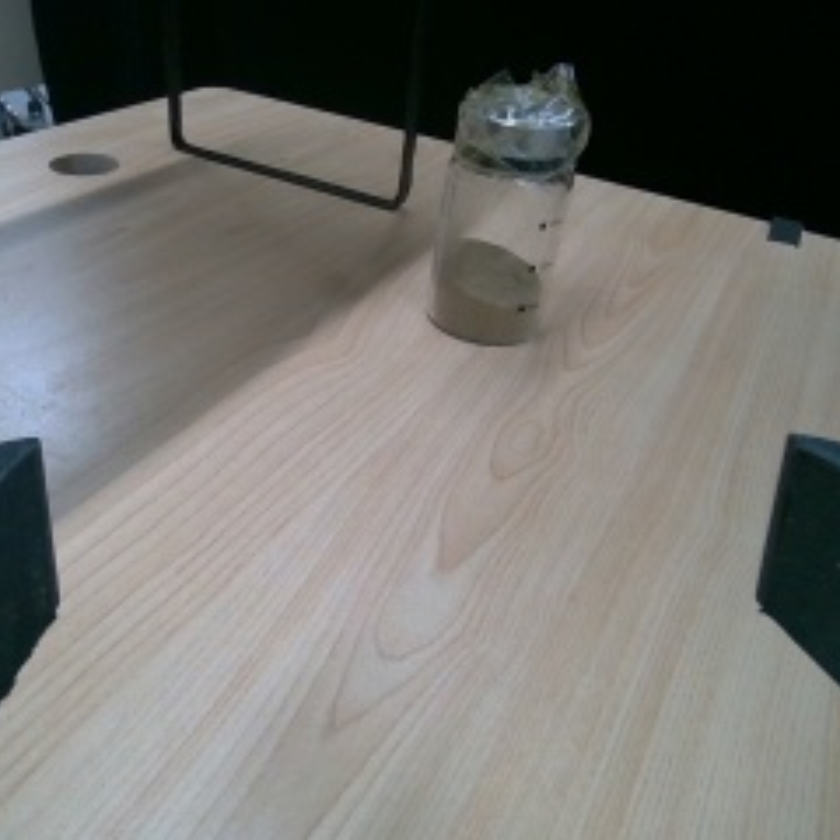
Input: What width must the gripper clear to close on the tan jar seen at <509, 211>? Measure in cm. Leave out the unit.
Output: 7.5
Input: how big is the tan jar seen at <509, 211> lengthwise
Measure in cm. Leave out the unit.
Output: 16.4
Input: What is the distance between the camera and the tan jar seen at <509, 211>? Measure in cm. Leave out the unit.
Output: 45.6
